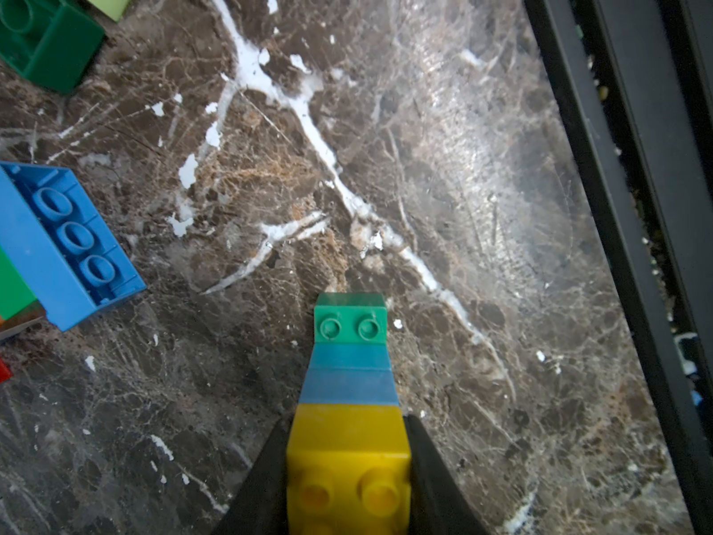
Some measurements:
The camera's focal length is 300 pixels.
In this image, how far are the gripper's fingertips from the black frame rail seen at column 662, row 232?
1: 0.273 meters 2: 0.162 meters
Answer: 2: 0.162 meters
